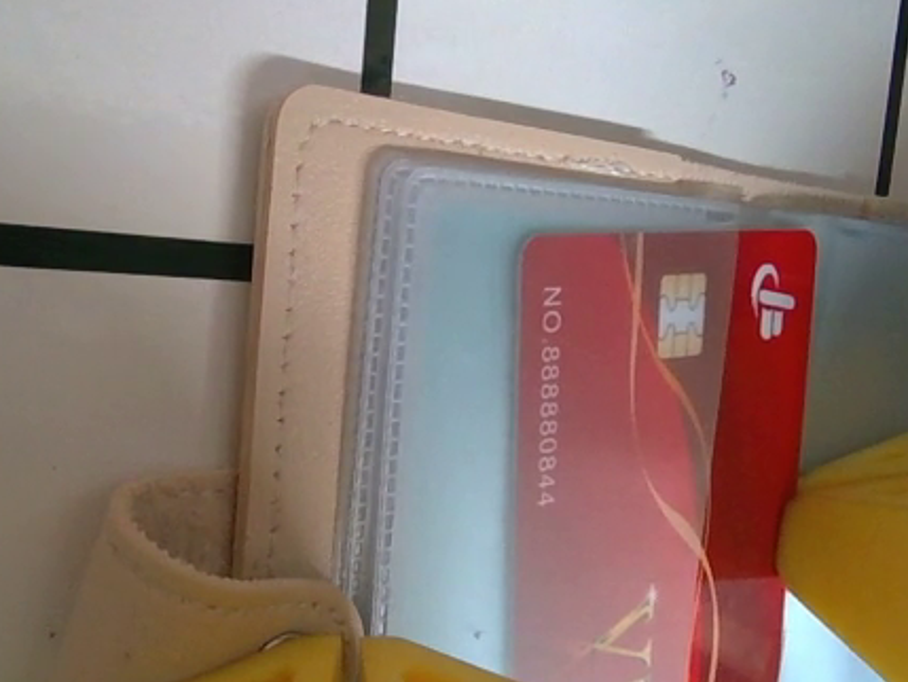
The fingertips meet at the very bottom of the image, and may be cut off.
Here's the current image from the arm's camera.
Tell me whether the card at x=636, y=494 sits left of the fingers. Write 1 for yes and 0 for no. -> 0
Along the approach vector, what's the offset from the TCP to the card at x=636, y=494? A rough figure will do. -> Close to 0.02 m.
